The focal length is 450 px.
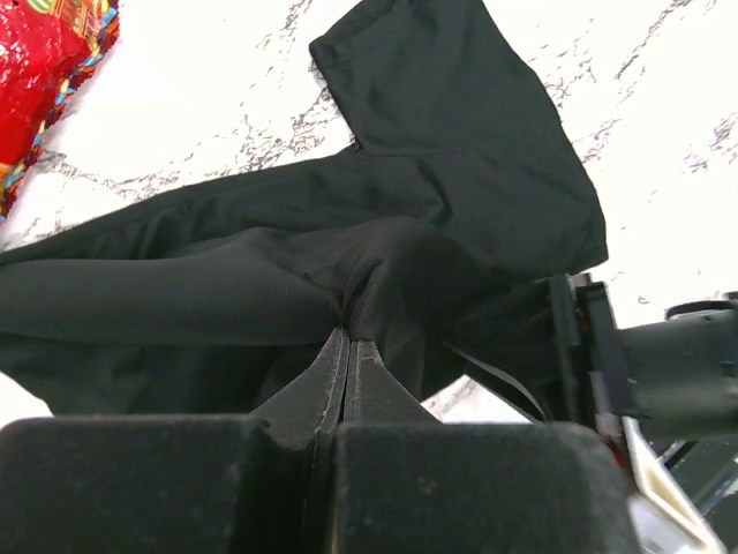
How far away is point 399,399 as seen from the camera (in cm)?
8.8

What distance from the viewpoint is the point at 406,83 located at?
0.326 m

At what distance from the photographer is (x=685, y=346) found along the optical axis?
7.97 inches

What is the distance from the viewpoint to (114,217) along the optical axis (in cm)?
27.8

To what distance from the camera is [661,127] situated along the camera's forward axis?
1.290ft

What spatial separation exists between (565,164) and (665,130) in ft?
0.373

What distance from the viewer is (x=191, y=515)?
31mm

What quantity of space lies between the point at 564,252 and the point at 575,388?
0.185 meters

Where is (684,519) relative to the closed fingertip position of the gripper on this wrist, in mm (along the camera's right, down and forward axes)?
(116, 64, 8)

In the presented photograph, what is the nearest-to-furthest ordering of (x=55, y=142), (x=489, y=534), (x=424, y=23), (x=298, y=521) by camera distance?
(x=489, y=534) < (x=298, y=521) < (x=55, y=142) < (x=424, y=23)

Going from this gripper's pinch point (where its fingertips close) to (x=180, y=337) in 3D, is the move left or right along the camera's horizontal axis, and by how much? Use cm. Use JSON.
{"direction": "left", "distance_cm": 10.4}

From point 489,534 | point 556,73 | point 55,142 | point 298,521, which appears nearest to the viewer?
point 489,534

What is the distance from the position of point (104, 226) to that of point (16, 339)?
0.082m

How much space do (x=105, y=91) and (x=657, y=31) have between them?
43.7cm

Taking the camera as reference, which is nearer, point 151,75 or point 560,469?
point 560,469

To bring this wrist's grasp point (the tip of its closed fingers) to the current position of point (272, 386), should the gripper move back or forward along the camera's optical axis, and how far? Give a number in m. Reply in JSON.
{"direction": "forward", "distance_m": 0.134}

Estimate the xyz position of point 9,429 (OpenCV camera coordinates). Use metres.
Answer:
(-0.028, 0.011, 0.034)

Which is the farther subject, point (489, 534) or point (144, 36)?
point (144, 36)

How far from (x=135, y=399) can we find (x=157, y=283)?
8.0cm

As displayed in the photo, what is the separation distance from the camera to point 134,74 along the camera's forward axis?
0.279 m

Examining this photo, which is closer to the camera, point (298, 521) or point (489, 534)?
point (489, 534)

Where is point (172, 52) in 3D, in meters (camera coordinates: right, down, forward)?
(-0.127, -0.146, 0.284)

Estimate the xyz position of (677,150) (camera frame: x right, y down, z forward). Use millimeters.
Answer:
(274, -118, 400)

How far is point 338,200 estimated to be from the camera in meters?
0.317

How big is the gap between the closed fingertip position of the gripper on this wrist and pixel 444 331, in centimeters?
14.7

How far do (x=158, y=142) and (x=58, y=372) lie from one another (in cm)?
15.4

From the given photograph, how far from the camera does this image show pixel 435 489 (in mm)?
31
